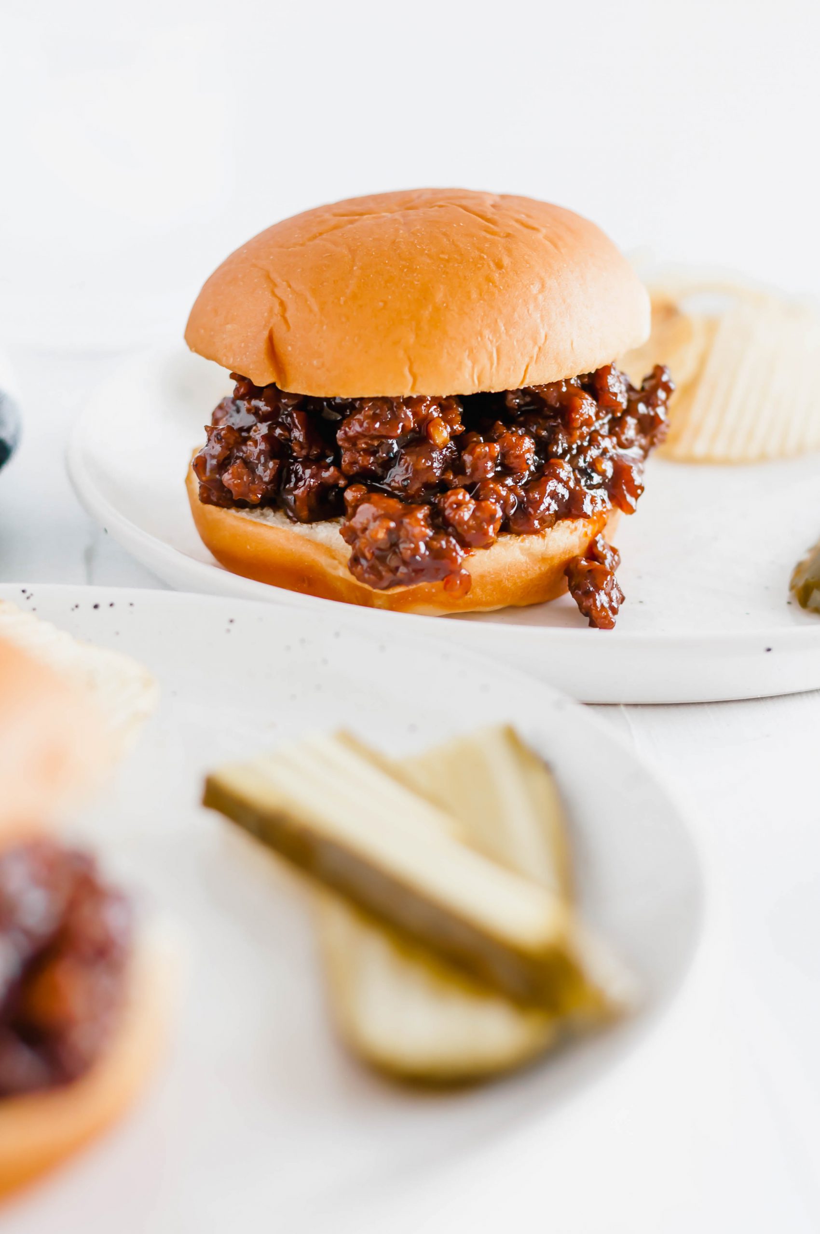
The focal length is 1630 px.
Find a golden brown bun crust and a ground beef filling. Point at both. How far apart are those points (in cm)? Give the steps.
Golden brown bun crust: at (422, 296), depth ≈ 34.1 cm
Ground beef filling: at (442, 468), depth ≈ 35.6 cm
Gap in the image plane ≈ 3.5 cm
Depth gap = 35.6 − 34.1 = 1.5 cm
Distance = √(gap in the image plane² + depth gap²) = √(3.5² + 1.5²) = 3.8 cm
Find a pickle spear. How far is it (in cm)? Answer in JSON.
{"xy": [404, 866], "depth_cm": 24.8}
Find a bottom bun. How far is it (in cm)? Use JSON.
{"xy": [331, 575], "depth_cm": 35.9}
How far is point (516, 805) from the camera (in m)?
0.268
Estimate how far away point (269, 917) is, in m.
0.259
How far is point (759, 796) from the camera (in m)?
0.316
